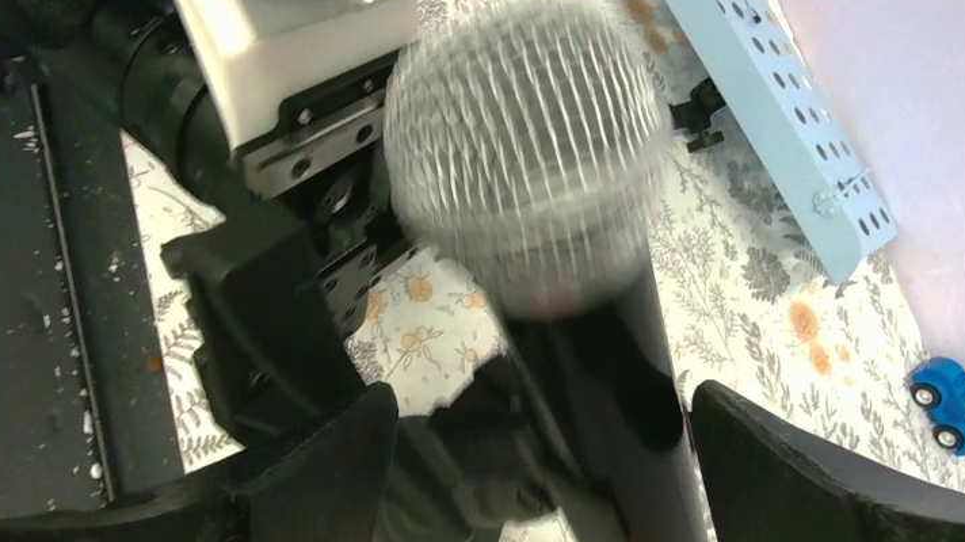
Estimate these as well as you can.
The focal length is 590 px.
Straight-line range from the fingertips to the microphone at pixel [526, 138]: 76 millimetres.
